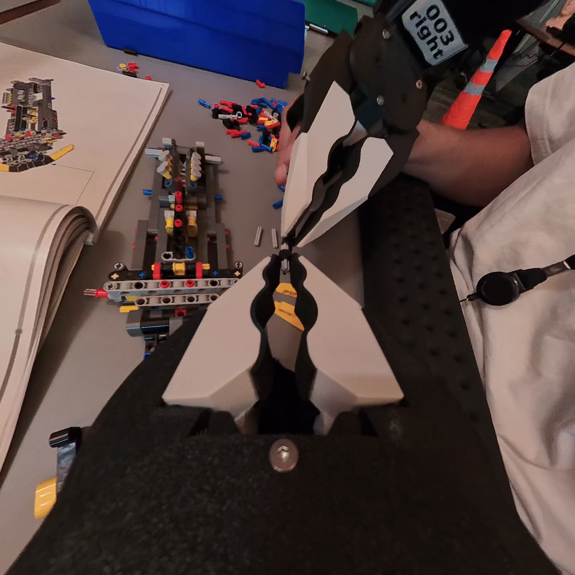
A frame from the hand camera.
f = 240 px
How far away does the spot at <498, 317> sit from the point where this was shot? 0.229 meters
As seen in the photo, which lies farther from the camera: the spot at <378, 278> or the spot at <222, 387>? the spot at <378, 278>
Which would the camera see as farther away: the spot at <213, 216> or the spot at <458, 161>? the spot at <458, 161>
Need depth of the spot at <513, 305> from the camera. 0.225 meters
